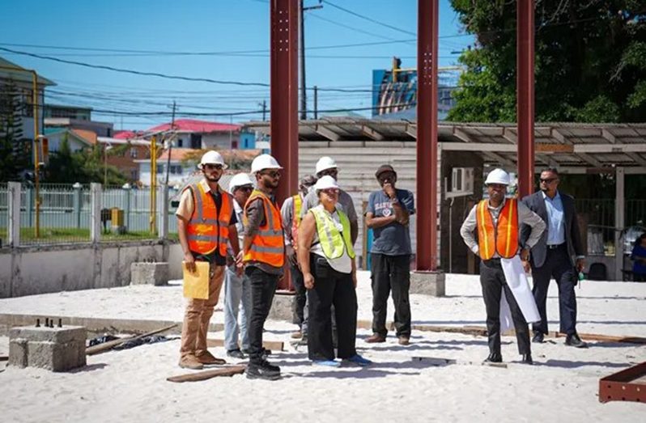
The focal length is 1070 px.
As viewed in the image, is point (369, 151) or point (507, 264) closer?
point (507, 264)

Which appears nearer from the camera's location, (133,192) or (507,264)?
(507,264)

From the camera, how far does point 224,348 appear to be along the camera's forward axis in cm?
1158

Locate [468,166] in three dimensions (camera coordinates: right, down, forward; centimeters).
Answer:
(393, -123, 2884)

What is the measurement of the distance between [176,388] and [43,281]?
13.0 metres

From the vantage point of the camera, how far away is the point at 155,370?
10211mm

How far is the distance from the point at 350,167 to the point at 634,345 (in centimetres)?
1553

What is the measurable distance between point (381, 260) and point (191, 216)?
285 cm

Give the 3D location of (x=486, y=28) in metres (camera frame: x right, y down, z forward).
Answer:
(5.43, -6.07, 35.34)

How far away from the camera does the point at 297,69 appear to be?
14.4 metres

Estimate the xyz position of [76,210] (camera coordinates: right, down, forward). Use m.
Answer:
(-5.53, -0.02, 23.94)

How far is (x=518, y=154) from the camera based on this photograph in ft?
62.8

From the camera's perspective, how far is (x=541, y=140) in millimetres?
27000

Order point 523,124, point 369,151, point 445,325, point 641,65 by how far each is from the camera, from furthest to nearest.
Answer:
point 641,65 > point 369,151 > point 523,124 > point 445,325

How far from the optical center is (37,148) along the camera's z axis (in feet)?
136

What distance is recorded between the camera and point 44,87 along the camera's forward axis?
72.1 meters

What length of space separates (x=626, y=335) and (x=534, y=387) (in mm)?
4462

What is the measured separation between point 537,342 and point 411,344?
145cm

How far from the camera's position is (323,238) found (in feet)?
33.9

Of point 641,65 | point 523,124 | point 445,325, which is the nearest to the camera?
point 445,325

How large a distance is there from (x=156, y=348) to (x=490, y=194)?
4014mm

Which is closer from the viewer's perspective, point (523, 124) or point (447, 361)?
point (447, 361)

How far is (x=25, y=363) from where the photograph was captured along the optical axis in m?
10.3
